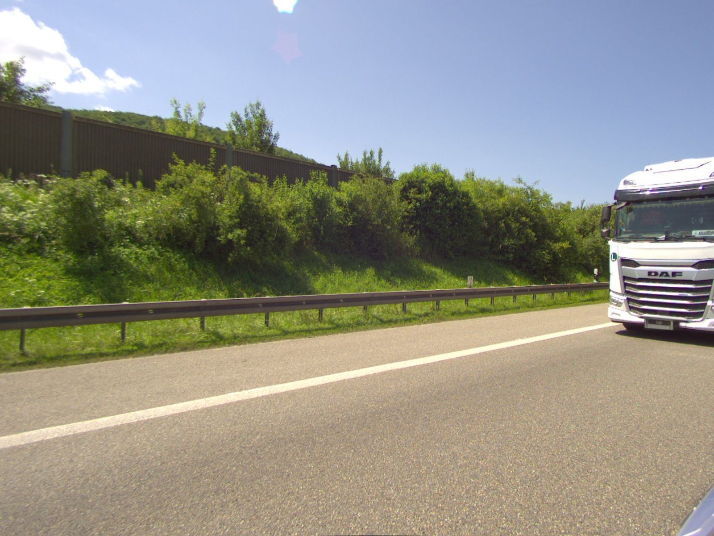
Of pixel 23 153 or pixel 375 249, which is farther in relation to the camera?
pixel 375 249

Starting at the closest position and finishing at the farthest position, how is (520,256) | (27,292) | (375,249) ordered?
1. (27,292)
2. (375,249)
3. (520,256)

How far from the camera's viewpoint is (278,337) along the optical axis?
8.67 metres

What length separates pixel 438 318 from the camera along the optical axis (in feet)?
37.4

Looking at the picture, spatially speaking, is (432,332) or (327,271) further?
(327,271)

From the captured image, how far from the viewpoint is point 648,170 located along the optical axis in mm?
9422

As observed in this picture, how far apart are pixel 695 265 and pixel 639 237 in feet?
3.90

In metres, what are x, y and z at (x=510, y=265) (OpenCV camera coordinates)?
(7.42, -0.10, 21.13)

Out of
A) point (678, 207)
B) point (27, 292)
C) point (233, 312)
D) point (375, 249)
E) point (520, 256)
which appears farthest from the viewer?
point (520, 256)

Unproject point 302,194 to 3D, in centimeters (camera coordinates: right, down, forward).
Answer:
(-181, -237, 1498)

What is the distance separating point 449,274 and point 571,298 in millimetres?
4862

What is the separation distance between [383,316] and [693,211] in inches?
310

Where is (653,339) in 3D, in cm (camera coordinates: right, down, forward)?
(585, 136, 851)

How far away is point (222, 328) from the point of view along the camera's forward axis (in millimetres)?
8734

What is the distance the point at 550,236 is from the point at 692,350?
1588 centimetres

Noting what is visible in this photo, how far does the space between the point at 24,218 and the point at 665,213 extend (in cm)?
1486

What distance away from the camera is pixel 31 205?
1100cm

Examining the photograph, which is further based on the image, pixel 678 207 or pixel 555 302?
pixel 555 302

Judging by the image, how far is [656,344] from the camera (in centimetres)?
823

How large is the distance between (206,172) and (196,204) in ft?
7.16

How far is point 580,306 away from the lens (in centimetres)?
1524

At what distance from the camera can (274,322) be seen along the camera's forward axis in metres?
9.49

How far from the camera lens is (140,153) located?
14.8 m
